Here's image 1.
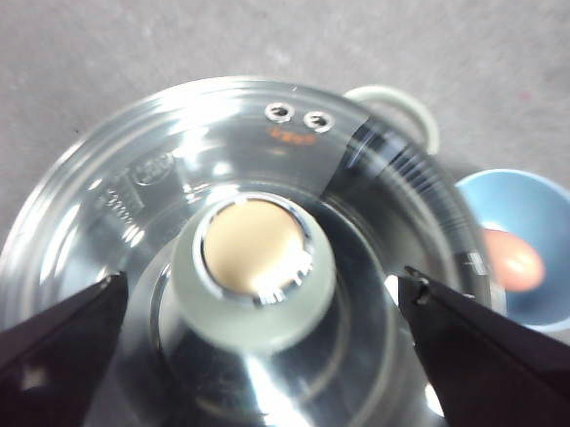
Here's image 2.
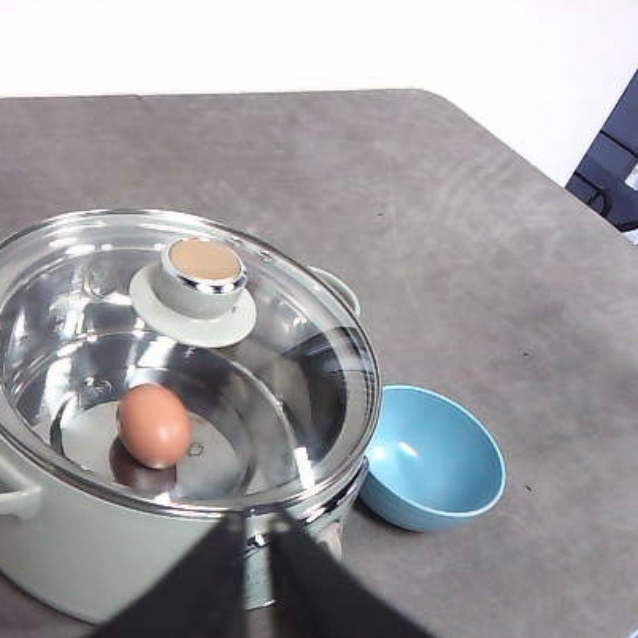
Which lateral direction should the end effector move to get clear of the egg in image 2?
right
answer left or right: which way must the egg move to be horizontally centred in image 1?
left
